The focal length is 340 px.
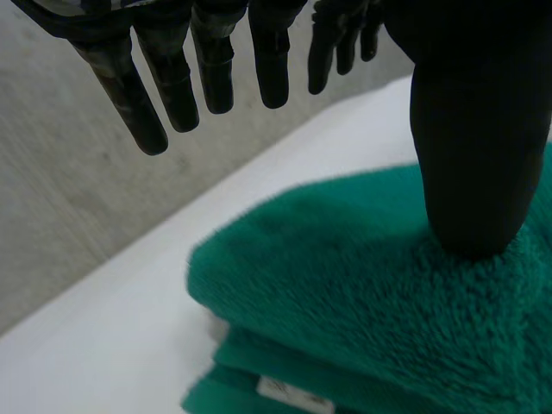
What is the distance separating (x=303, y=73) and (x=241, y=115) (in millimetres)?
214

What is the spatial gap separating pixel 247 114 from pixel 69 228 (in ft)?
1.34

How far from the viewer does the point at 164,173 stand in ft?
2.08

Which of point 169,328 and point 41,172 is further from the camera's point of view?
point 41,172

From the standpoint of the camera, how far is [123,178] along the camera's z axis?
59.2 cm

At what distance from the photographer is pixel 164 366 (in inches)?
9.38

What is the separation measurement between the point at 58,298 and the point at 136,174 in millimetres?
236

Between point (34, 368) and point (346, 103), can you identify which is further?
point (346, 103)

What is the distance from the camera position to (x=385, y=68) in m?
1.02

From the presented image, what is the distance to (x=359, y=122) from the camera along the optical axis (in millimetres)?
575

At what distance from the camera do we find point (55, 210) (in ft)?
1.75

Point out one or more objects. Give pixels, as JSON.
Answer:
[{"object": "green towel", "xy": [345, 285]}]

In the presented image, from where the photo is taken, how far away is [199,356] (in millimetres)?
230

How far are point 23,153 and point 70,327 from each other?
0.29 m

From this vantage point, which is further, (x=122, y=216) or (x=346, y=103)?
(x=346, y=103)

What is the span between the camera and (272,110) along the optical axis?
77.6cm

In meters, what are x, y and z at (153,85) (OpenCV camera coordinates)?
(-0.225, -0.226, 0.612)

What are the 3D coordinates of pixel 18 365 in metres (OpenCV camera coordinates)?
(-0.281, 0.169, 0.365)
